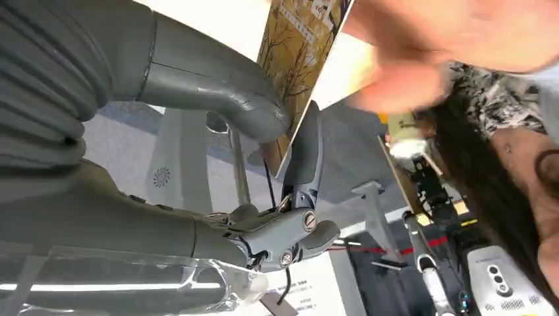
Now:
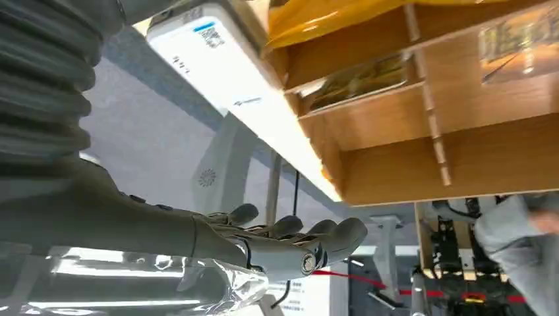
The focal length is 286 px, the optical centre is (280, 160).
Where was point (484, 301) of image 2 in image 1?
[477, 220]
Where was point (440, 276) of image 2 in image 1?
[430, 212]
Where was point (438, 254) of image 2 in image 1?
[423, 192]
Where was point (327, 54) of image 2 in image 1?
out of view
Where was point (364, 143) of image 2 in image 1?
out of view
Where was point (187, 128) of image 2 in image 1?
[133, 144]
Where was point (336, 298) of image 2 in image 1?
[345, 283]
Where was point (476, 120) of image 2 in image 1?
out of view
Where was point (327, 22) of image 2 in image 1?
out of view
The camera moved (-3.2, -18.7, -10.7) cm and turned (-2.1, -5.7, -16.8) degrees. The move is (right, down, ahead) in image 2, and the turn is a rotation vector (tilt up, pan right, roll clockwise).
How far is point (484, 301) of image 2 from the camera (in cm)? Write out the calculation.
In image 1: (477, 220)
Lens distortion: small
Corrected for the turn = (477, 220) rotated by (2.1, 5.7, 16.8) degrees = (492, 275)
Shift in y = 275 − 301 = -26 px
Pixels from centre = 275 − 160 = 115 px
Depth = (focal length × move down − pixels from centre × move ahead) / shift = (286 × (-18.7) − 115 × (-10.7)) / (-26) = (-5348.2 − (-1230.5)) / (-26) = -4117.7 / (-26) = 158.4 cm
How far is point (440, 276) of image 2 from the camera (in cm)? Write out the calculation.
In image 1: (430, 212)
Lens distortion: small
Corrected for the turn = (430, 212) rotated by (2.1, 5.7, 16.8) degrees = (445, 251)
Shift in y = 251 − 276 = -25 px
Pixels from centre = 251 − 160 = 91 px
Depth = (focal length × move down − pixels from centre × move ahead) / shift = (286 × (-18.7) − 91 × (-10.7)) / (-25) = (-5348.2 − (-973.7)) / (-25) = -4374.5 / (-25) = 175.0 cm
